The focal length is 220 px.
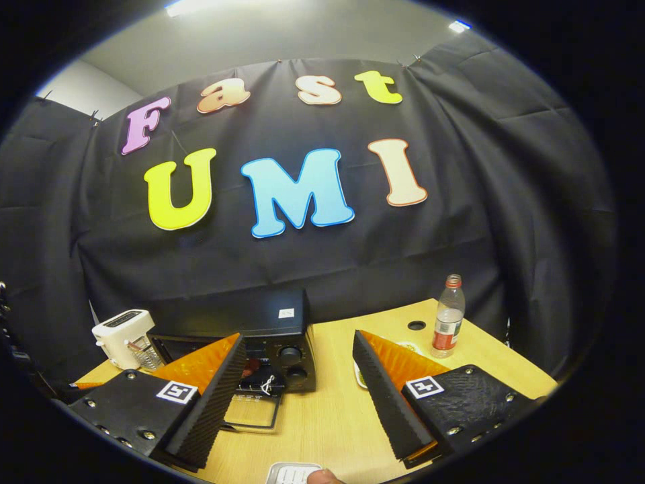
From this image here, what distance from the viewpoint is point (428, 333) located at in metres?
0.471

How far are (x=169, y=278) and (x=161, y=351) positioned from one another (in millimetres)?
441

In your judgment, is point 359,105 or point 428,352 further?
point 359,105

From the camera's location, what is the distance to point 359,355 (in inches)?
4.87

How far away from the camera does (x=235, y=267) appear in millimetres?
660

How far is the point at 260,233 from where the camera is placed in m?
0.660

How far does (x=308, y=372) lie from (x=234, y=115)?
0.916 m

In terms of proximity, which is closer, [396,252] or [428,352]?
[428,352]

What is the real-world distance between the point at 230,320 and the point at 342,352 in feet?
0.964

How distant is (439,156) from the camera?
696mm

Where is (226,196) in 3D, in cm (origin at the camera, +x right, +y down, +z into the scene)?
(-31.1, -17.3, 64.5)

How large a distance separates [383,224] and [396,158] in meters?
0.281

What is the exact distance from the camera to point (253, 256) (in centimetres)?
66.3

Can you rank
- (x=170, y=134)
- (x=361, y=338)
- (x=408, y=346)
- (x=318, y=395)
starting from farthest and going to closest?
(x=170, y=134) > (x=408, y=346) > (x=318, y=395) > (x=361, y=338)

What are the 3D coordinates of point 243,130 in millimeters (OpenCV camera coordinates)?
(-266, -454, 634)

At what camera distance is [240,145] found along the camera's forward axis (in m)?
0.637

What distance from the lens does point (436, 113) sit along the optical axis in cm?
68.9

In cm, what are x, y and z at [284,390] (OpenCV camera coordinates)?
(-6.3, 33.0, 32.4)

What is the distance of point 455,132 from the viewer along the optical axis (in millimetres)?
676

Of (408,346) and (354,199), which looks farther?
(354,199)

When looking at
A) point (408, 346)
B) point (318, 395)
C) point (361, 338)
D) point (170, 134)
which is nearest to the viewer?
point (361, 338)

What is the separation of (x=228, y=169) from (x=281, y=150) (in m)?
0.191

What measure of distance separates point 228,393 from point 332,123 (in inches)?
32.41
